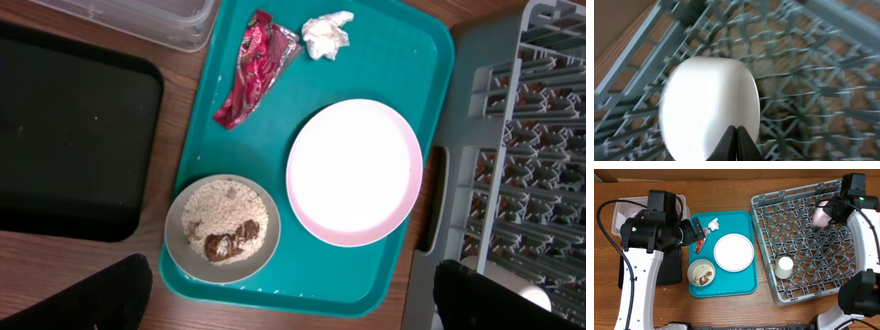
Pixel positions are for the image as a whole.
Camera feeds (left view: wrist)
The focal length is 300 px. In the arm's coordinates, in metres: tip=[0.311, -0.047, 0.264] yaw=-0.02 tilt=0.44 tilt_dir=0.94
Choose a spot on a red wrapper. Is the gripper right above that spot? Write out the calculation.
Red wrapper: pixel (254, 68)
Spot straight below the gripper: (234, 171)
Offset right in the picture ≈ 0.021 m
Offset up in the picture ≈ 0.116 m
Picture right, in the arm's axes = (cos(yaw), sin(yaw)) = (cos(-0.02), sin(-0.02)) = (1.000, -0.020)
Picture up, in the arm's axes = (-sin(yaw), cos(yaw)) = (0.020, 1.000)
Move = offset right * picture right + offset up * picture up = 0.021 * (1.000, -0.020) + 0.116 * (0.020, 1.000) = (0.023, 0.116) m
Goal = tip + move = (0.311, -0.047) + (0.023, 0.116) = (0.334, 0.069) m
Distance to move = sqrt(0.023^2 + 0.116^2) = 0.118 m
Lined up (within 0.02 m)? 0.118 >= 0.02, so no
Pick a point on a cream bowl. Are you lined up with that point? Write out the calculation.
Cream bowl: pixel (222, 227)
Spot straight below the gripper: (234, 171)
Offset right in the picture ≈ -0.015 m
Offset up in the picture ≈ -0.062 m
Picture right, in the arm's axes = (cos(yaw), sin(yaw)) = (cos(-0.02), sin(-0.02)) = (1.000, -0.020)
Picture up, in the arm's axes = (-sin(yaw), cos(yaw)) = (0.020, 1.000)
Move = offset right * picture right + offset up * picture up = -0.015 * (1.000, -0.020) + (-0.062) * (0.020, 1.000) = (-0.016, -0.062) m
Goal = tip + move = (0.311, -0.047) + (-0.016, -0.062) = (0.295, -0.109) m
Distance to move = sqrt((-0.016)^2 + (-0.062)^2) = 0.064 m
Lined up (within 0.02 m)? 0.064 >= 0.02, so no
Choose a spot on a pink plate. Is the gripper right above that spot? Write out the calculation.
Pink plate: pixel (354, 171)
Spot straight below the gripper: (234, 171)
Offset right in the picture ≈ 0.152 m
Offset up in the picture ≈ -0.004 m
Picture right, in the arm's axes = (cos(yaw), sin(yaw)) = (cos(-0.02), sin(-0.02)) = (1.000, -0.020)
Picture up, in the arm's axes = (-sin(yaw), cos(yaw)) = (0.020, 1.000)
Move = offset right * picture right + offset up * picture up = 0.152 * (1.000, -0.020) + (-0.004) * (0.020, 1.000) = (0.152, -0.007) m
Goal = tip + move = (0.311, -0.047) + (0.152, -0.007) = (0.463, -0.054) m
Distance to move = sqrt(0.152^2 + (-0.007)^2) = 0.152 m
Lined up (within 0.02 m)? 0.152 >= 0.02, so no
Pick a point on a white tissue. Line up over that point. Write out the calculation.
White tissue: pixel (327, 34)
Spot straight below the gripper: (234, 171)
Offset right in the picture ≈ 0.103 m
Offset up in the picture ≈ 0.157 m
Picture right, in the arm's axes = (cos(yaw), sin(yaw)) = (cos(-0.02), sin(-0.02)) = (1.000, -0.020)
Picture up, in the arm's axes = (-sin(yaw), cos(yaw)) = (0.020, 1.000)
Move = offset right * picture right + offset up * picture up = 0.103 * (1.000, -0.020) + 0.157 * (0.020, 1.000) = (0.106, 0.155) m
Goal = tip + move = (0.311, -0.047) + (0.106, 0.155) = (0.417, 0.108) m
Distance to move = sqrt(0.106^2 + 0.155^2) = 0.188 m
Lined up before the move (within 0.02 m)? 0.188 >= 0.02, so no
